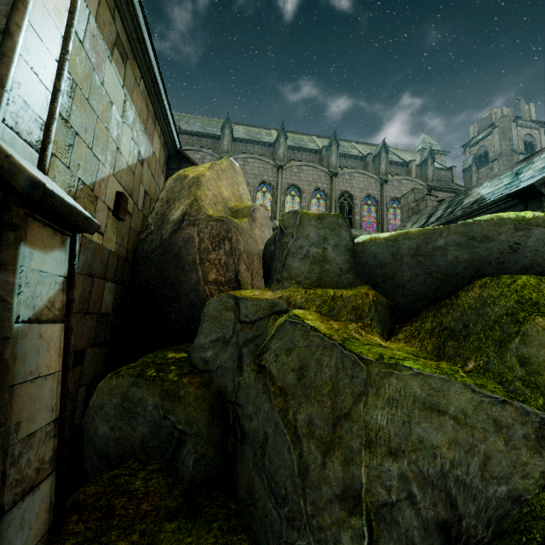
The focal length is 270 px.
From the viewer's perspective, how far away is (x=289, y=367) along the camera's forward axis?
2174 mm

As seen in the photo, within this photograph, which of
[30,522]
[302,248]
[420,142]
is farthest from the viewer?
[420,142]

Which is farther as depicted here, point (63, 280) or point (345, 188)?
point (345, 188)

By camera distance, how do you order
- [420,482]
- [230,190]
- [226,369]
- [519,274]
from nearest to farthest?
[420,482] → [519,274] → [226,369] → [230,190]

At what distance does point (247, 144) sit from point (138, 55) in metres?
29.6

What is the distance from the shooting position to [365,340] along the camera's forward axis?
2.24m

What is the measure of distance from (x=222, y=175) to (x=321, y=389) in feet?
19.7

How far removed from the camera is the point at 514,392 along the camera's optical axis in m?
1.60

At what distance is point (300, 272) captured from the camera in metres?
3.28

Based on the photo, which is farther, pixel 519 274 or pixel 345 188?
pixel 345 188

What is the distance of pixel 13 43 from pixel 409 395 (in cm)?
348

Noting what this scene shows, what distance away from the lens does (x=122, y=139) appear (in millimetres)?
5535

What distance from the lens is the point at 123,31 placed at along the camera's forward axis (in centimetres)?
520

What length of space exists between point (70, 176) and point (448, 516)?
207 inches

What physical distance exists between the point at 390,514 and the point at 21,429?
7.11 feet

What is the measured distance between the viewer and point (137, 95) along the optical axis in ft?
20.1

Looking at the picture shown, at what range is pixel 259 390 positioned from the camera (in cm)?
245

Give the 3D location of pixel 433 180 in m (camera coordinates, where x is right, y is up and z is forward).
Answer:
(19.08, 10.82, 32.22)

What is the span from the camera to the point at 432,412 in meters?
1.47

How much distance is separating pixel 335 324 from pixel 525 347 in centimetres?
129

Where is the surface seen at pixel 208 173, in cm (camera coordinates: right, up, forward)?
(-146, 226, 620)

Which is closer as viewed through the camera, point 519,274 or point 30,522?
point 30,522

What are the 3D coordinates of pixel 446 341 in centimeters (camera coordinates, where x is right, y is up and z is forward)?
(146, -58, 228)
